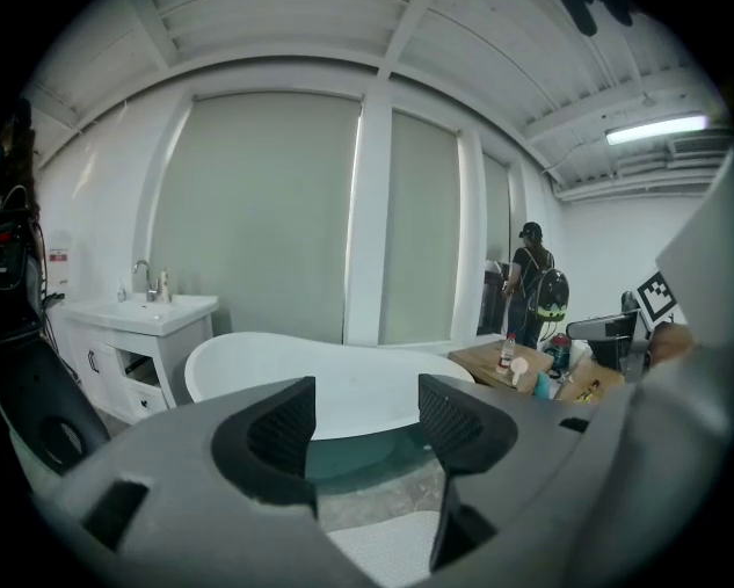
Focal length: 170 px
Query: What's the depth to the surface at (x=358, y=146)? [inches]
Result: It's about 40.8 inches away.
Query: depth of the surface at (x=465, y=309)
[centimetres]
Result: Approximately 140.9 centimetres.
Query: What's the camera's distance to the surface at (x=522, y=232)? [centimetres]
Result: Maybe 133.3 centimetres.
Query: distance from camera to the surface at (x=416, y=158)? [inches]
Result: 48.7 inches or so.
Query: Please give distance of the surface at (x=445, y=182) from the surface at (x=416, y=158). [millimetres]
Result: Somewhere around 340 millimetres.
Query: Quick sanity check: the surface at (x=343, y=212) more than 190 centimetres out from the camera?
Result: no
